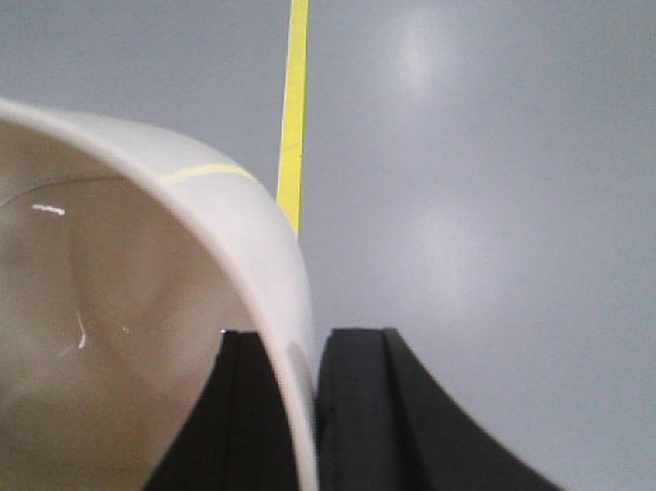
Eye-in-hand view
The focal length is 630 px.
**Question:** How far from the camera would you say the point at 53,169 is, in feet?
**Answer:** 0.6 ft

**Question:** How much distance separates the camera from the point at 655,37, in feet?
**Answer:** 5.7 ft

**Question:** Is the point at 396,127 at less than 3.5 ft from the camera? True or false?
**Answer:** False

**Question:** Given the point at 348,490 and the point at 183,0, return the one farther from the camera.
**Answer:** The point at 183,0

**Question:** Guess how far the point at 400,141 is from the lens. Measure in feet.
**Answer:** 5.1 ft

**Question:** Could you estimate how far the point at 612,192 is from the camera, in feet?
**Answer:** 4.7 ft

